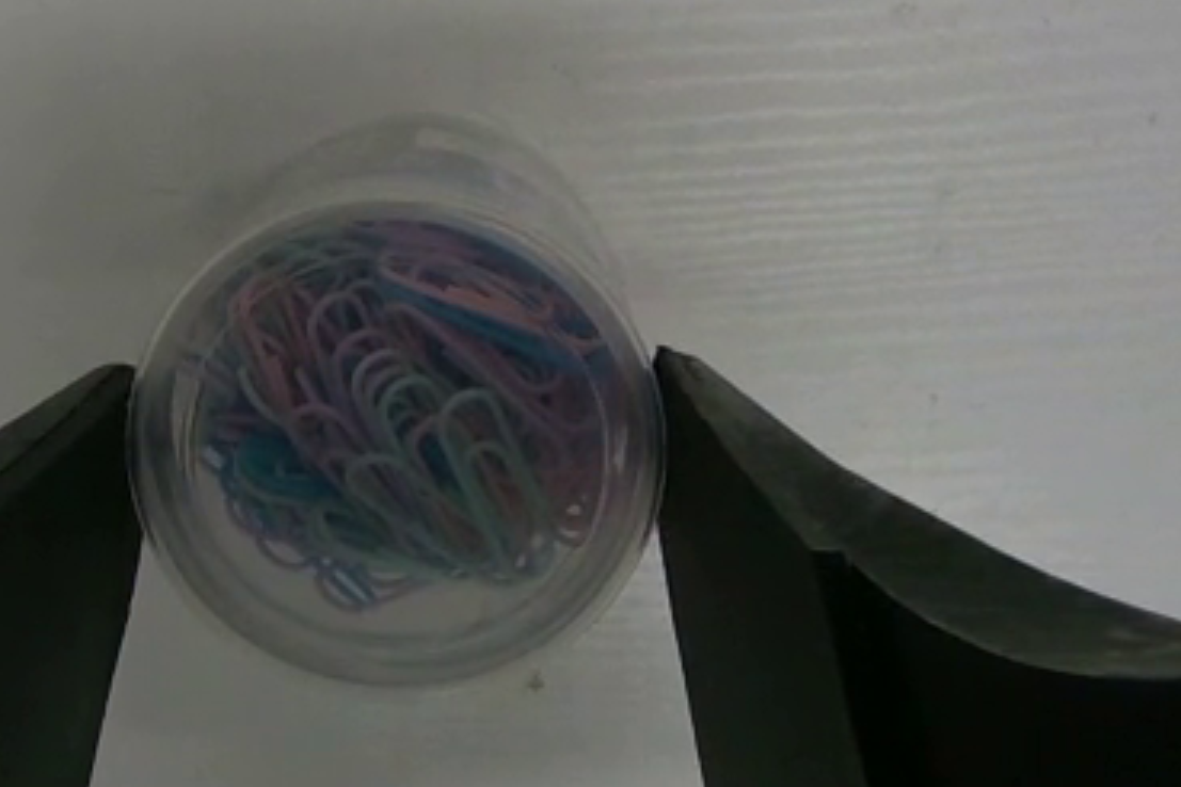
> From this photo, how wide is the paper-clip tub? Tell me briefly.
Looks like 6.1 centimetres.
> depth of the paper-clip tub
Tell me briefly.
14.9 centimetres from the camera.
